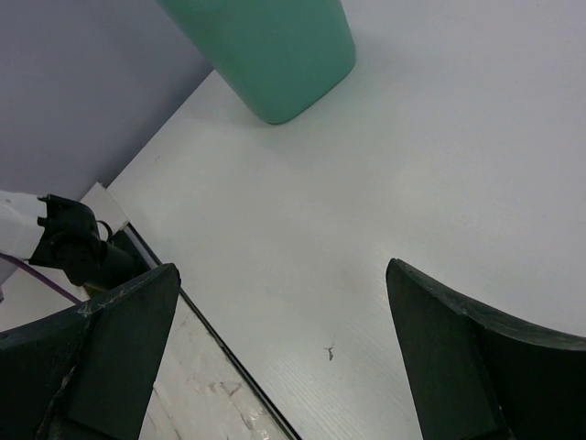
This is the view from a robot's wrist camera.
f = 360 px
What distance is the spot at pixel (369, 113) from the camera at, in mm?
=> 468 millimetres
Is the spot at pixel (444, 309) nearer the camera than the spot at pixel (238, 206), or is it the reverse?
=> the spot at pixel (444, 309)
How far from the camera would you say the spot at pixel (186, 137) is, in mm?
=> 650 millimetres
For this image, determine the depth of the spot at pixel (398, 373). I need it in mm.
=> 302 millimetres
Is the camera closer to the spot at pixel (81, 64) than to the spot at pixel (362, 250)? Reply YES or NO.
=> NO
how far is the spot at pixel (398, 373) from the spot at pixel (369, 113) in real life
I need it in mm.
=> 315 millimetres
What is the direct line distance between the spot at pixel (186, 137) and the spot at pixel (362, 250), in mm?
=> 423 millimetres
